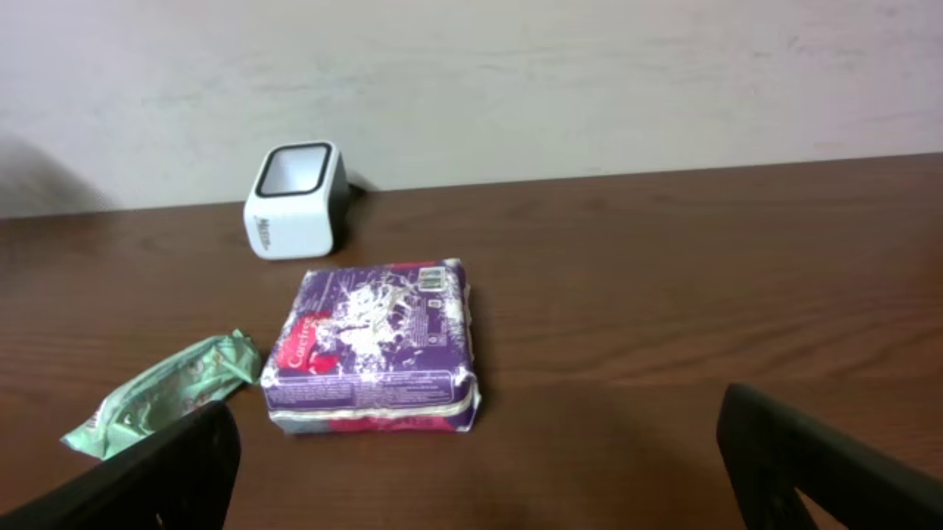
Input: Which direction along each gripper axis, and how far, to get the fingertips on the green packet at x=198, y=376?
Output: 0.189 m to the left; 0.139 m down; 0.196 m forward
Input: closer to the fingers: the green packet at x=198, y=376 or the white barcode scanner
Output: the green packet
